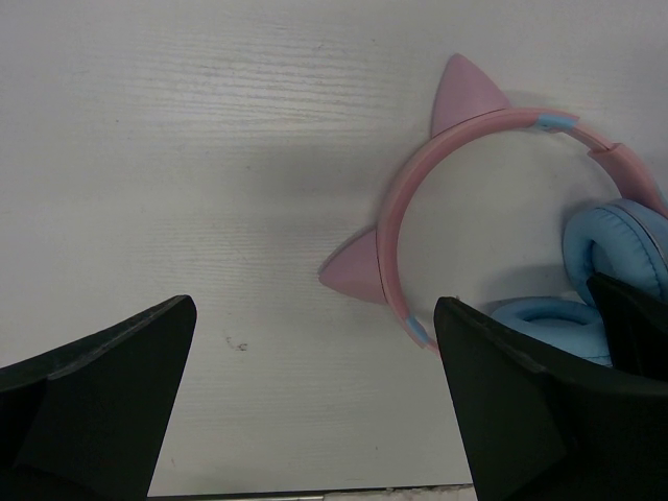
(1) Ranking the point at (492, 459) and the point at (597, 291) by distance from the camera, which comes out farther? Answer in a sentence.
Solution: The farther one is the point at (597, 291).
(2) What's the z-distance of the cat-eared headband at (388, 240) from the camera, in inches? Roughly is fine. Answer in a sentence.
Solution: I'd estimate 11 in.
(3) Would you say the point at (466, 383) is behind the point at (567, 335), depth-wise, from the camera's view? Write 1 for yes and 0 for no.
Solution: 0
